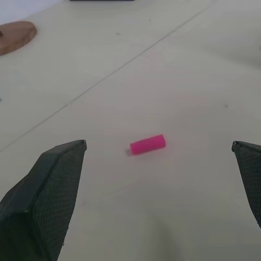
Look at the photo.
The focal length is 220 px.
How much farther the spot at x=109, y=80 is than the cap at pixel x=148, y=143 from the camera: 9.1 cm.
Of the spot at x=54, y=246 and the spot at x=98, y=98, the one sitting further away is the spot at x=98, y=98.
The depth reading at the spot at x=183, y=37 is 32.2 cm.
